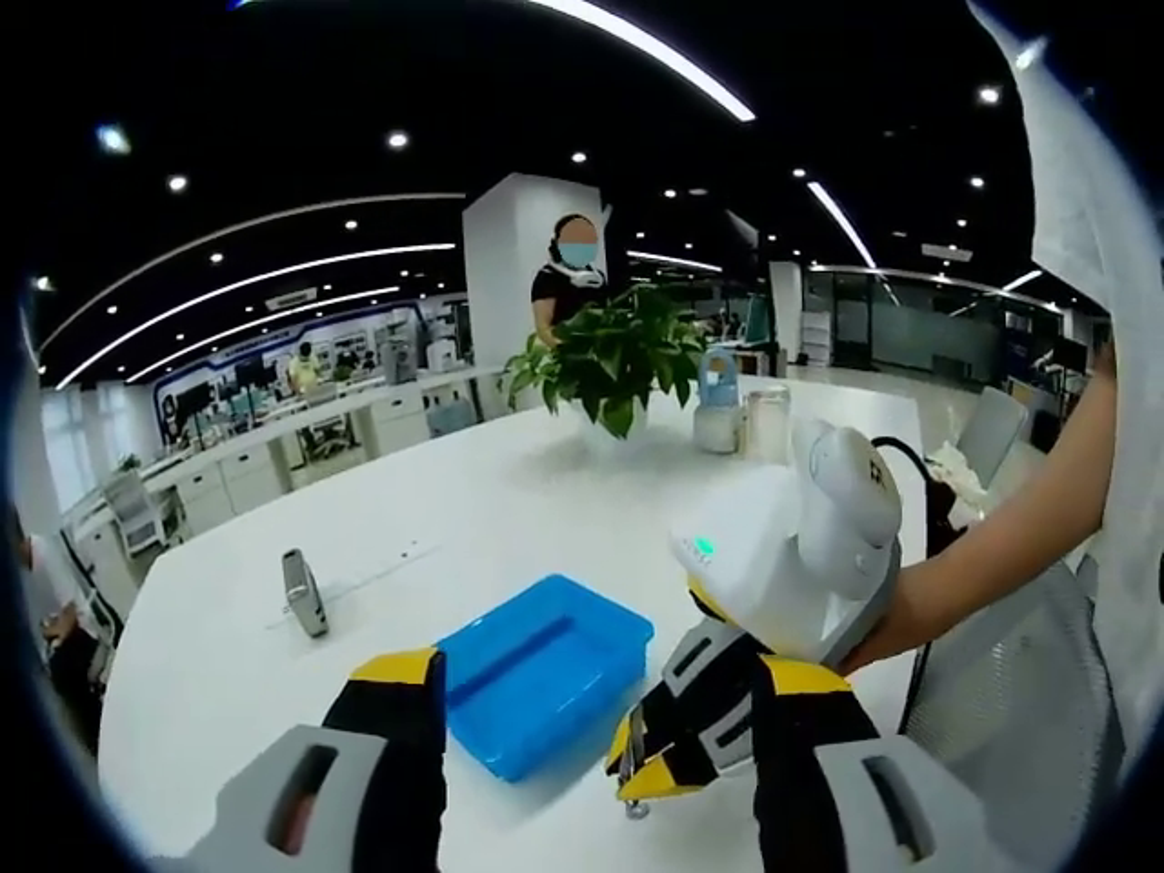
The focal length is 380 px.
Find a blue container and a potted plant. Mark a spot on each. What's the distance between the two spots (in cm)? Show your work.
Blue container: at (548, 662), depth ≈ 31.1 cm
Potted plant: at (624, 346), depth ≈ 63.5 cm
Difference across the image ≈ 39.5 cm
Depth difference = 63.5 - 31.1 = 32.4 cm
Total distance = √(difference across the image² + depth difference²) = √(39.5² + 32.4²) = 51.1 cm
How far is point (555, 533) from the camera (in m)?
0.525
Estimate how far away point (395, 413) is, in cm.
235.4
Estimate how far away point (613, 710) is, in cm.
26.2
